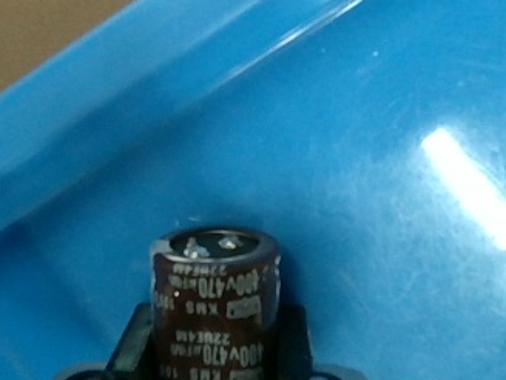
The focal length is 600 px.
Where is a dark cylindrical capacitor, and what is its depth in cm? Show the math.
Pixel: (215, 275)
Opposite edges: (159, 363), (273, 363)
Size in the image = 273 - 159 = 114 px
Real size ≈ 2.6 cm
Distance = focal length · real size / size in the image = 600 · 2.6 / 114 = 13.7 cm
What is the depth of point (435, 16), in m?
0.144
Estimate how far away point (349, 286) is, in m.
0.154
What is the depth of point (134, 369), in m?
0.128
